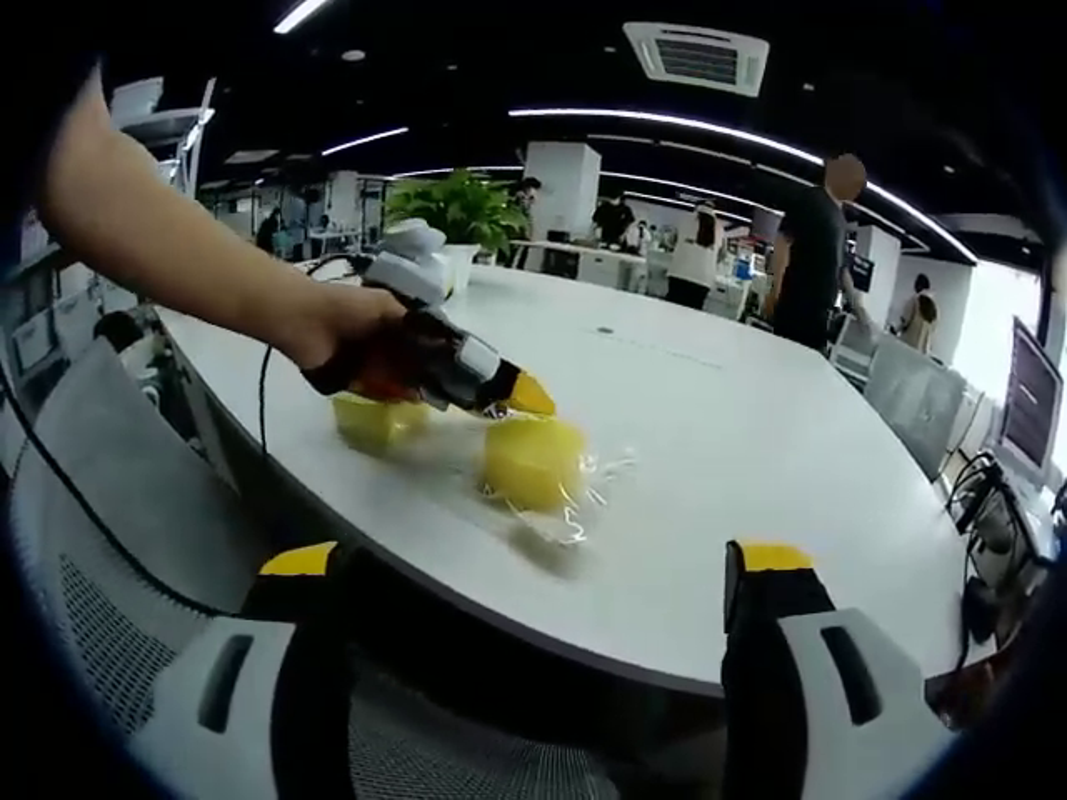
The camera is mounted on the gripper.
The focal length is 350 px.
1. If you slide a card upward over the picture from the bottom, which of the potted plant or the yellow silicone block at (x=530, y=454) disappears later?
the potted plant
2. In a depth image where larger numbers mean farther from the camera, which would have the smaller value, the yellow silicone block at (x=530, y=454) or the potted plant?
the yellow silicone block
